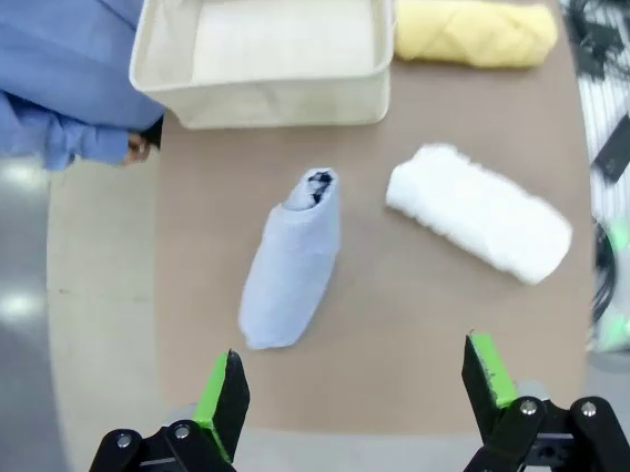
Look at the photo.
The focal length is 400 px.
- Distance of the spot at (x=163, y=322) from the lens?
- around 50.9 cm
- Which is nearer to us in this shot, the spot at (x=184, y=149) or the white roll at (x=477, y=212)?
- the white roll at (x=477, y=212)
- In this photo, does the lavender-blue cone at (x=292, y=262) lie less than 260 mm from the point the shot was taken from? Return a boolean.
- false
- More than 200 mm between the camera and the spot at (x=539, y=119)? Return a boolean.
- true
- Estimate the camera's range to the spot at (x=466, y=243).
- around 42.3 cm
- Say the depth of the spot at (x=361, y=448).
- around 124.0 cm
